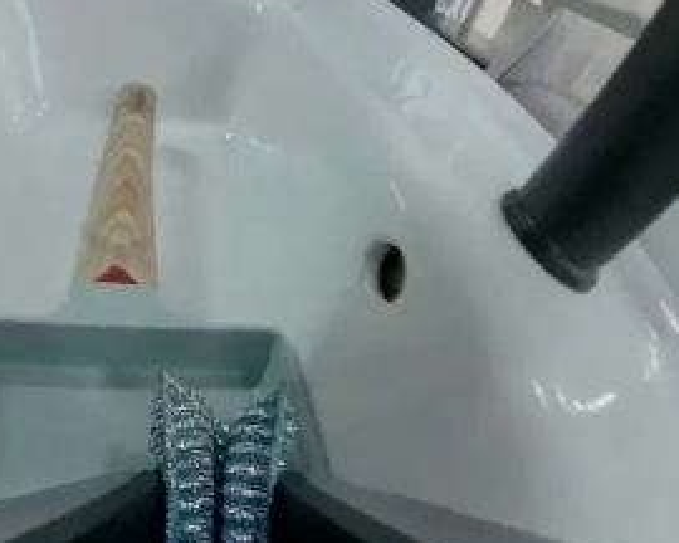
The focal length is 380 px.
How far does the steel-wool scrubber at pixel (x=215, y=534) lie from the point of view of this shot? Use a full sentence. The range from the camera to the steel-wool scrubber at pixel (x=215, y=534) is 8.4 cm.
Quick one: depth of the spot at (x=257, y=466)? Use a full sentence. The spot at (x=257, y=466) has a depth from the camera of 9.4 cm.
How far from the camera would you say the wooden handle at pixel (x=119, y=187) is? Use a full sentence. The depth of the wooden handle at pixel (x=119, y=187) is 16.3 cm.
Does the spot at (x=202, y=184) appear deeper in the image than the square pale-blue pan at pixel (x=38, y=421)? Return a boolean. true
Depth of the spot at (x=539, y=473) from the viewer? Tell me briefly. The scene depth at the spot at (x=539, y=473) is 9.1 cm.
